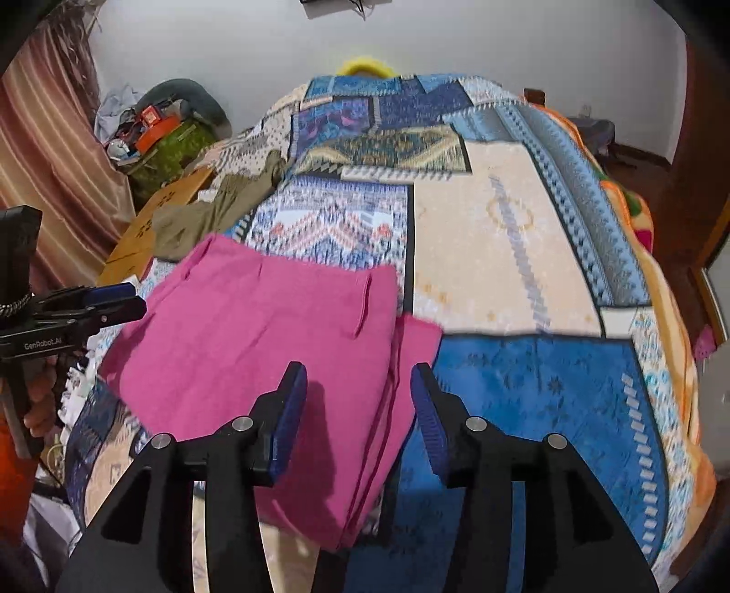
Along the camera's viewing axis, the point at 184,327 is 16.6 centimetres out.
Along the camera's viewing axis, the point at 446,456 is 6.4 centimetres out.
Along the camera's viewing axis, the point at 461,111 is 39.4 centimetres out.
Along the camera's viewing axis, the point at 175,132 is 110.8 centimetres out.
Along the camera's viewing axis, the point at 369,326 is 15.0 centimetres out.
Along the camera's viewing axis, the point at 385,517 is 11.4 centimetres out.
